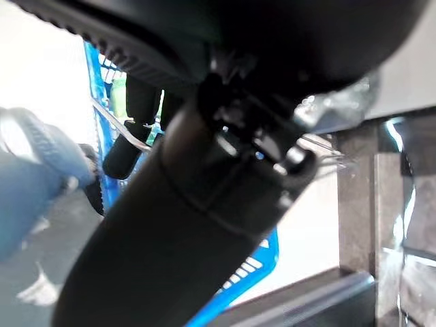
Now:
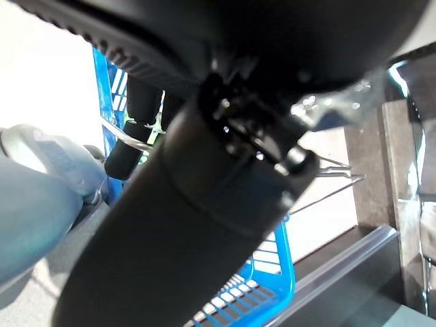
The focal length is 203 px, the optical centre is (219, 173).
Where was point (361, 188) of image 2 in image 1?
[346, 230]
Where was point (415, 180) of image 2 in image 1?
[401, 232]
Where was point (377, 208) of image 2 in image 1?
[360, 253]
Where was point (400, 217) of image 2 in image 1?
[380, 266]
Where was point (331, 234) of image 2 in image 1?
[310, 270]
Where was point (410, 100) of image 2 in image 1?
[404, 155]
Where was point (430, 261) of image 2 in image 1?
[407, 317]
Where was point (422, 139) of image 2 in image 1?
[412, 193]
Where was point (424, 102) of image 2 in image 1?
[417, 159]
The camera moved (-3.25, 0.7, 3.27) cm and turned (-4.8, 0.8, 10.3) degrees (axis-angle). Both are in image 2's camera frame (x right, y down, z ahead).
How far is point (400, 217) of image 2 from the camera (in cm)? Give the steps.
Same point in image 1: (380, 266)
Lens distortion: small
With the camera's turn undone = (380, 266) rotated by (4.8, -0.8, -10.3) degrees = (383, 217)
Shift in x = 383 - 400 = -17 px
Pixels from centre = 383 - 219 = 164 px
Depth = (focal length · move right - pixels from centre · move ahead) / shift = (203 · (-3.25) - 164 · 3.27) / (-17) = (-659.75 - 536.28) / (-17) = -1196.03 / (-17) = 70.4 cm
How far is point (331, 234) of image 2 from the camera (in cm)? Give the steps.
Same point in image 1: (310, 270)
Lens distortion: small
With the camera's turn undone = (310, 270) rotated by (4.8, -0.8, -10.3) degrees = (318, 233)
Shift in x = 318 - 331 = -13 px
Pixels from centre = 318 - 219 = 99 px
Depth = (focal length · move right - pixels from centre · move ahead) / shift = (203 · (-3.25) - 99 · 3.27) / (-13) = (-659.75 - 323.73) / (-13) = -983.48 / (-13) = 75.7 cm
